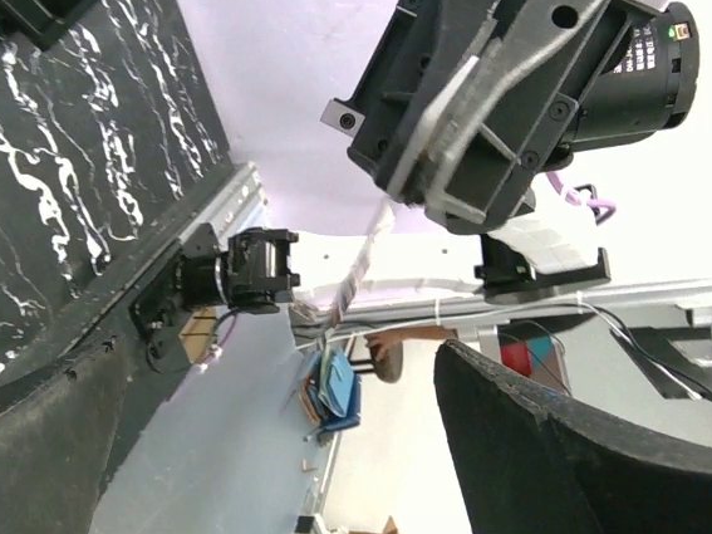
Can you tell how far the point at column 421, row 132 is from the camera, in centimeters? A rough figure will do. 14 centimetres
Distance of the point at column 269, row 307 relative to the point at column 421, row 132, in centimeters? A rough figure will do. 46 centimetres
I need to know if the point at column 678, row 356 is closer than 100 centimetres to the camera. Yes
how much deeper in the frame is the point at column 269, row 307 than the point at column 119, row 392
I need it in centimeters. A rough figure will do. 44 centimetres
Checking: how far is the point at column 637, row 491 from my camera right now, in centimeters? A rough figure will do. 7 centimetres
